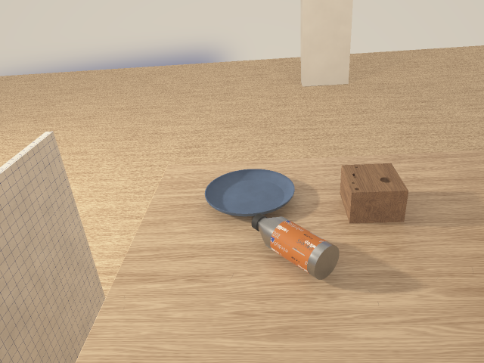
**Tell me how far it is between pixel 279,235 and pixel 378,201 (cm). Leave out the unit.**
21

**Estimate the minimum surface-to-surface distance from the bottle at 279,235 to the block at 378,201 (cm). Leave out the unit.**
12

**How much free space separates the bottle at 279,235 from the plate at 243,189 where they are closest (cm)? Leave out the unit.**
3

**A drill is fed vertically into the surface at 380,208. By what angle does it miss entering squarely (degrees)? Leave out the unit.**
90

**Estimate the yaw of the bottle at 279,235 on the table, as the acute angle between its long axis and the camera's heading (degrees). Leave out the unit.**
37

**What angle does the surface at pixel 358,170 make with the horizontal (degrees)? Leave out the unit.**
1

